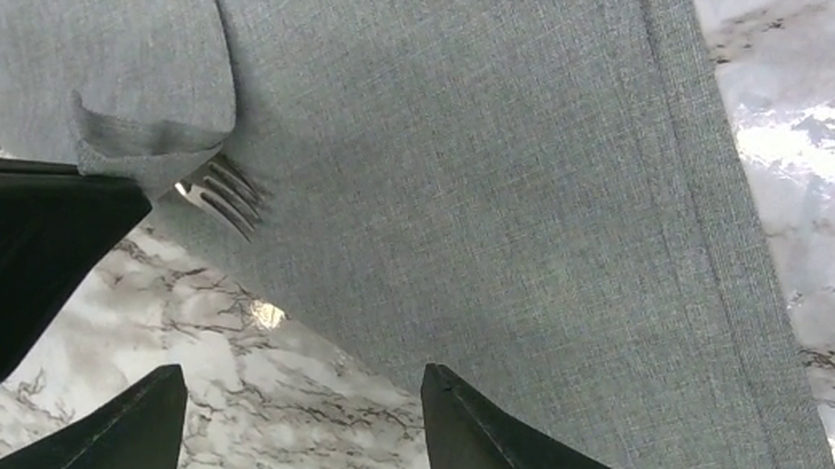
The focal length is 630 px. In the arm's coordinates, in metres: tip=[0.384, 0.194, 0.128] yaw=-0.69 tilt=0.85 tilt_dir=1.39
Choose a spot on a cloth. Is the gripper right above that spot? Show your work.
Cloth: pixel (468, 97)
Going straight down, the gripper lands at: (448, 308)
Gap right in the picture ≈ 0.007 m
Gap up in the picture ≈ 0.077 m
Picture right, in the arm's axes = (cos(yaw), sin(yaw)) = (cos(-0.69), sin(-0.69)) = (0.771, -0.637)
Picture up, in the arm's axes = (-sin(yaw), cos(yaw)) = (0.637, 0.771)
Move = gap right × picture right + gap up × picture up = 0.007 × (0.771, -0.637) + 0.077 × (0.637, 0.771) = (0.054, 0.055) m
Goal = tip + move = (0.384, 0.194) + (0.054, 0.055) = (0.438, 0.249) m
Length of the move = √(0.054² + 0.055²) = 0.077 m
Lined up (within 0.02 m)? 0.077 ≥ 0.02, so no
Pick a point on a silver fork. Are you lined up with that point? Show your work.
Silver fork: pixel (217, 188)
Going straight down, the gripper lands at: (448, 308)
Gap right in the picture ≈ -0.106 m
Gap up in the picture ≈ 0.046 m
Picture right, in the arm's axes = (cos(yaw), sin(yaw)) = (cos(-0.69), sin(-0.69)) = (0.771, -0.637)
Picture up, in the arm's axes = (-sin(yaw), cos(yaw)) = (0.637, 0.771)
Move = gap right × picture right + gap up × picture up = -0.106 × (0.771, -0.637) + 0.046 × (0.637, 0.771) = (-0.052, 0.103) m
Goal = tip + move = (0.384, 0.194) + (-0.052, 0.103) = (0.332, 0.297) m
Length of the move = √((-0.052)² + 0.103²) = 0.115 m
Lined up (within 0.02 m)? 0.115 ≥ 0.02, so no
